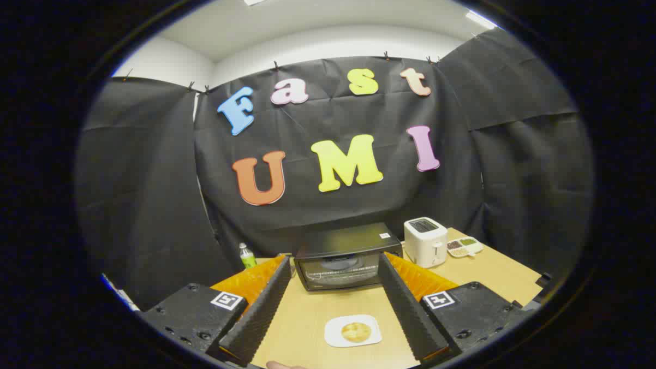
farther one between the white pop-up toaster seen at (424, 241) and the green bottle seen at (247, 255):
green bottle
closer to camera (pixel (274, 101) vs the black toaster oven seen at (343, 257)):
black toaster oven seen at (343, 257)
depth reading for pixel (264, 195) (mm):
928
further back: pixel (358, 298) or the small divided dish seen at (464, 246):
small divided dish seen at (464, 246)
